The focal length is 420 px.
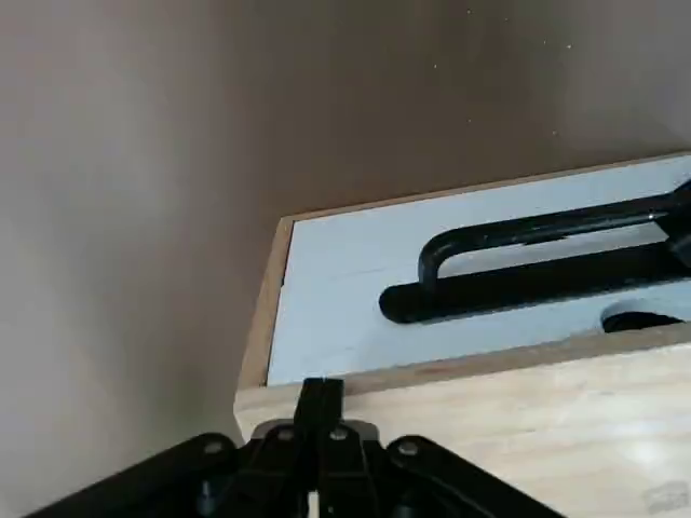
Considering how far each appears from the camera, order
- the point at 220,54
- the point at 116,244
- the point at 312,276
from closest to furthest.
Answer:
the point at 312,276, the point at 220,54, the point at 116,244

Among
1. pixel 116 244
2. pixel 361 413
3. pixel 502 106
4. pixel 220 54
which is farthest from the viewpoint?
pixel 116 244

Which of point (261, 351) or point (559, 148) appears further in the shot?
point (559, 148)

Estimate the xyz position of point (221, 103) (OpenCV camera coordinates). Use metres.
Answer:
(-0.090, -0.116, 0.300)

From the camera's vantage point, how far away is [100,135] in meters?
0.306

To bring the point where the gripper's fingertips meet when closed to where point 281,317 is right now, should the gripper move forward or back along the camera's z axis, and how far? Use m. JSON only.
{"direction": "forward", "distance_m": 0.053}

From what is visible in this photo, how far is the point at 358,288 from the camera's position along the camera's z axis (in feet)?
0.726

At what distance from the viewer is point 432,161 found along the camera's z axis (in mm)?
325

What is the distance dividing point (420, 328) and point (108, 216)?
278 mm

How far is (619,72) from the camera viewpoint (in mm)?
301

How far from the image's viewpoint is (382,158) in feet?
1.059

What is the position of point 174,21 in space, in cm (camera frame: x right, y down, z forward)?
(-11.5, -16.2, 27.5)

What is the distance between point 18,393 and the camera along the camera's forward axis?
0.415m

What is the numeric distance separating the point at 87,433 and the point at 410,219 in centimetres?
41.6

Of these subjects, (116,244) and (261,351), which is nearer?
(261,351)

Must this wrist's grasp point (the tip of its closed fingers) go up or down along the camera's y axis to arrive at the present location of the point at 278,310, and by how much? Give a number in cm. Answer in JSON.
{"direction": "up", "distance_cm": 2.7}

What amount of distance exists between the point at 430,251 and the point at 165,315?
0.285 meters

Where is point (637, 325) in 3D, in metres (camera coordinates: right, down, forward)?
(0.117, 0.024, 0.167)

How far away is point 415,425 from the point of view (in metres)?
0.163

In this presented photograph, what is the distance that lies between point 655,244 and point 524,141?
0.149 metres

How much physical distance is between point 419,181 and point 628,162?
16.0cm

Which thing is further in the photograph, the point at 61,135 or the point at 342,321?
the point at 61,135

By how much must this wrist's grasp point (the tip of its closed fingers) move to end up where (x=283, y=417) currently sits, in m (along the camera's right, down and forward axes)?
(-0.016, 0.008, 0.004)

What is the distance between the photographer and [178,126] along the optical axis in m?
0.306

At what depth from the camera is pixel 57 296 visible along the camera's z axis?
367 millimetres

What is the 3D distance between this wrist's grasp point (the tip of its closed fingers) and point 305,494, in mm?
43

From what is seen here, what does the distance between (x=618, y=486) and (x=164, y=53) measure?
0.362 metres
